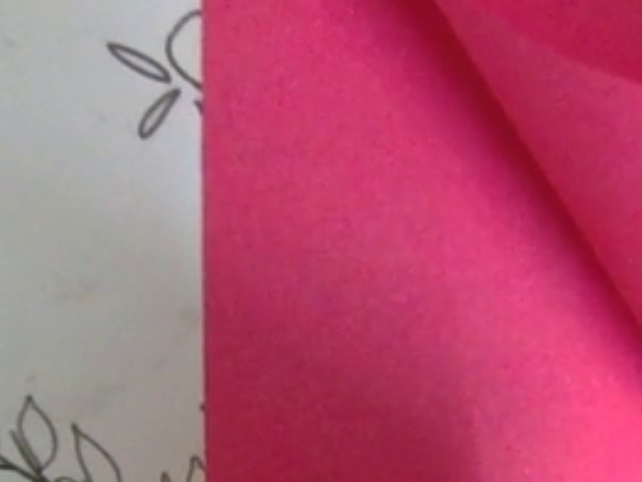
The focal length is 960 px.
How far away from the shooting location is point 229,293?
0.243 feet

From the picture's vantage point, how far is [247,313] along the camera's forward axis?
0.075 m

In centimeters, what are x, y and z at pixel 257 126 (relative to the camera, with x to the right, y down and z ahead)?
(-0.4, -0.8, 7.2)

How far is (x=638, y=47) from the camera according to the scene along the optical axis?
7.8cm

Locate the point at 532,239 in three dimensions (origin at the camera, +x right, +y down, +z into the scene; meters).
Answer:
(0.017, 0.000, 0.078)

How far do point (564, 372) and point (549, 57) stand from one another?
2.6cm

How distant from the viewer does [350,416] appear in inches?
3.06

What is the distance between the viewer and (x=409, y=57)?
74 mm

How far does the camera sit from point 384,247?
76 mm

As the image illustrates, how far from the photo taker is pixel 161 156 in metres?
0.071

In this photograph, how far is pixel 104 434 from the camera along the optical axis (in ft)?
0.242

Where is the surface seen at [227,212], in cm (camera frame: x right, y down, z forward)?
(-0.7, -0.2, 7.3)

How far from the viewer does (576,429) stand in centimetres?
8.2
